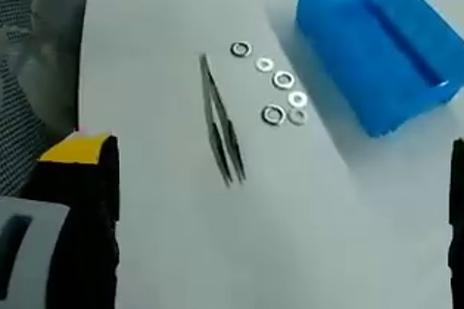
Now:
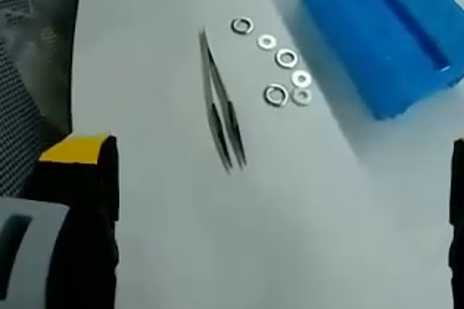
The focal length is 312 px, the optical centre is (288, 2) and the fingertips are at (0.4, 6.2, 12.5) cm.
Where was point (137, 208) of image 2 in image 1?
[139, 217]
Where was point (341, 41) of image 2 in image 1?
[335, 63]
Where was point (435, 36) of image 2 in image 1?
[426, 55]
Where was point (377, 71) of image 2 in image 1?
[371, 90]
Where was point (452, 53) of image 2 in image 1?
[443, 71]
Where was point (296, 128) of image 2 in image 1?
[293, 146]
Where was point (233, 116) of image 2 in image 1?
[233, 134]
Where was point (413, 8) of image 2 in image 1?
[404, 29]
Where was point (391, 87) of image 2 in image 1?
[383, 106]
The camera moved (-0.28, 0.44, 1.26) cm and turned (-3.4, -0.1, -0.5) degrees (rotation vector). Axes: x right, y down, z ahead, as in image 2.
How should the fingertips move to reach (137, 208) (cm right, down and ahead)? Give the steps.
Same point in image 1: (139, 217)
Lens distortion: too large to triangulate
Depth ≈ 14.7 cm
Right of the camera ≈ -9.5 cm
Down from the camera ≈ 12.9 cm
From the fingertips = (right, down, depth) - fingertips = (-9.5, 12.9, 14.7) - (0.4, 6.2, 12.5) = (-9.9, 6.7, 2.2) cm
Between the fingers? no
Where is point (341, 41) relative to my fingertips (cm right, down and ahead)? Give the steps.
Same point in image 1: (335, 63)
Lens distortion: small
Corrected for the turn = (335, 63) rotated by (3.4, 0.1, 0.5) degrees = (335, 44)
Parallax in x = 335 - 341 = -6 px, too small to triangulate
Depth ≈ 25.7 cm
Right of the camera = (x - centre x) · depth / focal length = (341 - 288) · 25.7 / 312 = 4.4 cm
Down from the camera = (y - centre y) · depth / focal length = (41 - 2) · 25.7 / 312 = 3.2 cm
From the fingertips = (right, down, depth) - fingertips = (4.4, 3.2, 25.7) - (0.4, 6.2, 12.5) = (4.0, -3.0, 13.2) cm
Between the fingers? no
